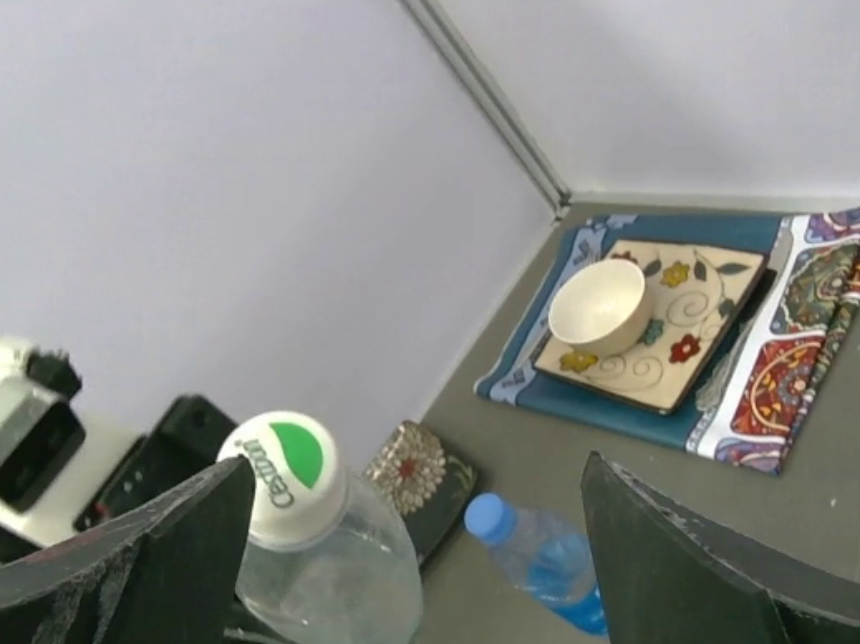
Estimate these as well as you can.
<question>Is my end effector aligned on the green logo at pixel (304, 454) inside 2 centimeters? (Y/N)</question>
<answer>N</answer>
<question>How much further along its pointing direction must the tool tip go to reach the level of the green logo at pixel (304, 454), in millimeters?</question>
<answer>12 millimeters</answer>
